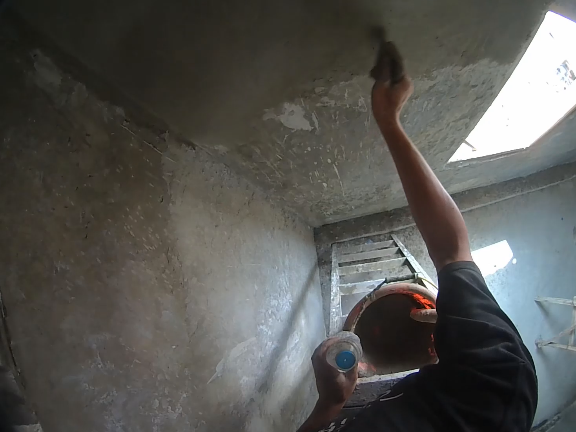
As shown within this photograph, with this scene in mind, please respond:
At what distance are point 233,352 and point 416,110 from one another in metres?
0.915

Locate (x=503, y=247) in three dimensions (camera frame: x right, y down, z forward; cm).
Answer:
(214.8, 34.2, 169.0)

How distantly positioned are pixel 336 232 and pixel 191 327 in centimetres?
182.3

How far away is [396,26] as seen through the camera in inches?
12.28

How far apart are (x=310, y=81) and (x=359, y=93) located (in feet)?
0.438

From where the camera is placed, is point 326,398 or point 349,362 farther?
point 326,398

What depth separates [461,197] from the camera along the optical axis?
1.834 m

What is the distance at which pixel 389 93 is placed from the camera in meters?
0.332

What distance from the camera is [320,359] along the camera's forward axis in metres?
0.377

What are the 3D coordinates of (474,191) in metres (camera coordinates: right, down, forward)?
(1.770, -0.226, 1.801)

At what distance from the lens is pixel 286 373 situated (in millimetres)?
960

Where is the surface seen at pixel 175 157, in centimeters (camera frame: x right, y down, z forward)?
(-28.7, -14.5, 55.5)

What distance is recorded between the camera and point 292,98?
53.4 centimetres

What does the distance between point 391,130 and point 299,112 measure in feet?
0.989

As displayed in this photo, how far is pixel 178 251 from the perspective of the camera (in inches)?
20.58

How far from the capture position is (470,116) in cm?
63.0

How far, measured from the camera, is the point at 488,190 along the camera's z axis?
5.766ft

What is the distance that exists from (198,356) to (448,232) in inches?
23.23

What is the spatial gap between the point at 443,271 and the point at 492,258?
2.339 meters
